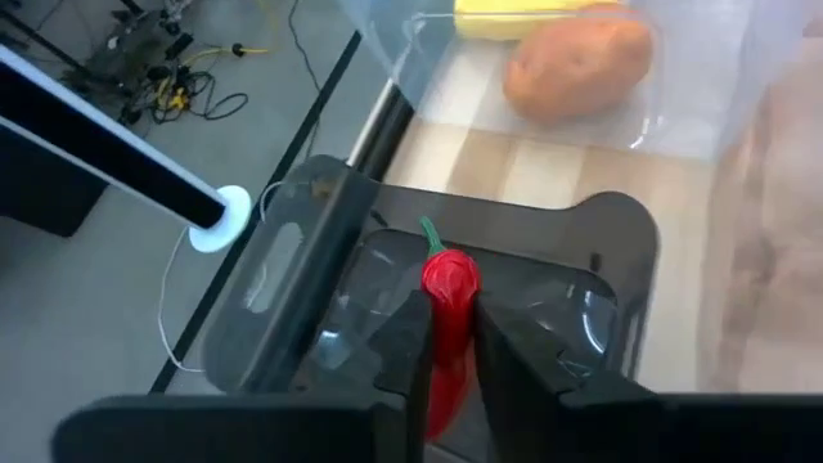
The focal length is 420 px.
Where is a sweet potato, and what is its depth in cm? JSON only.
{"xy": [575, 64], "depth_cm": 21.2}
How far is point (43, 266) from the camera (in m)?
2.00
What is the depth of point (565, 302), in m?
0.24
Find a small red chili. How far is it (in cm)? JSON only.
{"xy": [449, 278], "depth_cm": 10.1}
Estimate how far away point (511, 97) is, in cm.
26.3
